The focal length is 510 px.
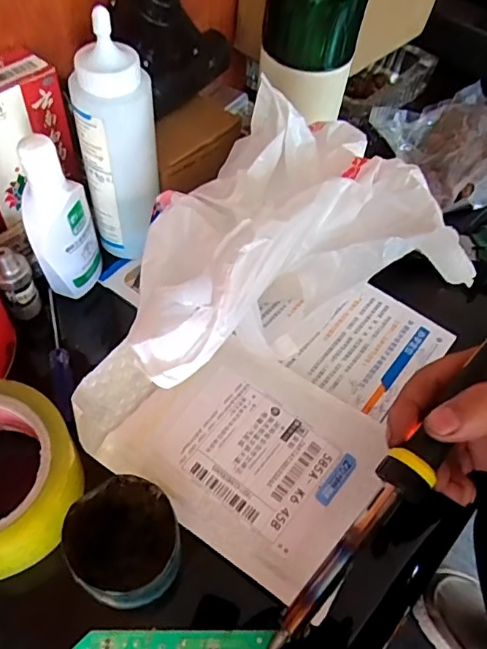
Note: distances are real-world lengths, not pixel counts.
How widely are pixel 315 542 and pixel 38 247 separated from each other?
259 mm

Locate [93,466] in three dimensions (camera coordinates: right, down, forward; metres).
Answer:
(-0.096, 0.091, 0.316)

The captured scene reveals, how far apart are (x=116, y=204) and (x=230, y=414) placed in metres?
0.175

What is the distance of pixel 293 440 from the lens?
31.5 centimetres

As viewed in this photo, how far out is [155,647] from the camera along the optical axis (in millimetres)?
220

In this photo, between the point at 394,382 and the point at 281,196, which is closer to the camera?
the point at 281,196

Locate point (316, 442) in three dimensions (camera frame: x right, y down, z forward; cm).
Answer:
(4.6, 7.5, 31.5)

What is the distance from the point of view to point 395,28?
0.577m

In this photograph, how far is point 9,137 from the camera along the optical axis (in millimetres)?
347

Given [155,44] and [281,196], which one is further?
[155,44]

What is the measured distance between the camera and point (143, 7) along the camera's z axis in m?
0.360

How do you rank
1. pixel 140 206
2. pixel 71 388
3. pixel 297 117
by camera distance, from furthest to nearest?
pixel 140 206 > pixel 71 388 > pixel 297 117

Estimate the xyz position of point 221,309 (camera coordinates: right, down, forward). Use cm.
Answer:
(-1.0, -0.6, 22.2)

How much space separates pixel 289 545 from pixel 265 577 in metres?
0.022

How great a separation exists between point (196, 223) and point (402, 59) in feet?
1.334

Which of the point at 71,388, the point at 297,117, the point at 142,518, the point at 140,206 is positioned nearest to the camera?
the point at 142,518

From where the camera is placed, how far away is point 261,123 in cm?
34.9

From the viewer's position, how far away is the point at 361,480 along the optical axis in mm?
301

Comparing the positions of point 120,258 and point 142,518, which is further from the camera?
point 120,258

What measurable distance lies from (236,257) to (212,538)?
0.548 ft

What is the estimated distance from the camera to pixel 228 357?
1.160 ft

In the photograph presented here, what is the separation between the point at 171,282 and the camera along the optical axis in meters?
0.304

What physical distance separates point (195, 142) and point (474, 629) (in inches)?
23.90
